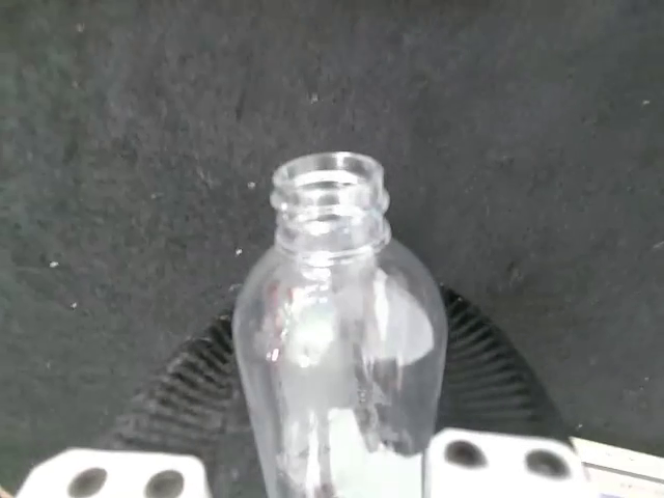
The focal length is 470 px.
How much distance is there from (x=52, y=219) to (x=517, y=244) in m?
0.128

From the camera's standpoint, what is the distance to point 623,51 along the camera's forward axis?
0.116m

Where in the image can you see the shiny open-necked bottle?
(330, 208)

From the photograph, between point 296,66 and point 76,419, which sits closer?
point 296,66

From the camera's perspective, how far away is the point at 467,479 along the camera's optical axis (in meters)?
0.073

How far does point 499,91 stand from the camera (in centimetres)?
11.9

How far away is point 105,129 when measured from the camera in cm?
11.7

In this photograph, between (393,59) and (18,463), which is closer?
(393,59)

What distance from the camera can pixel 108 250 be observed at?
0.130m

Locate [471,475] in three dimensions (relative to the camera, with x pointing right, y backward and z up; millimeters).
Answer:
(22, -73, -36)

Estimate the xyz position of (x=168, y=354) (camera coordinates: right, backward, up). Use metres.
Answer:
(-0.048, -0.145, -0.034)

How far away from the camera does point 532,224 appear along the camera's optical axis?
5.27 inches

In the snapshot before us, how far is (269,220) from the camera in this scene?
129 millimetres

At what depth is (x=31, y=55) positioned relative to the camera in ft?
0.359

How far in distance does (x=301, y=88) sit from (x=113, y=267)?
7.1 centimetres

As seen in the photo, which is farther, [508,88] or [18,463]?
[18,463]

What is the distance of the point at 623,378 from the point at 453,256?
0.078 metres

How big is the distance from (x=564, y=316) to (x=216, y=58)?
0.125 m
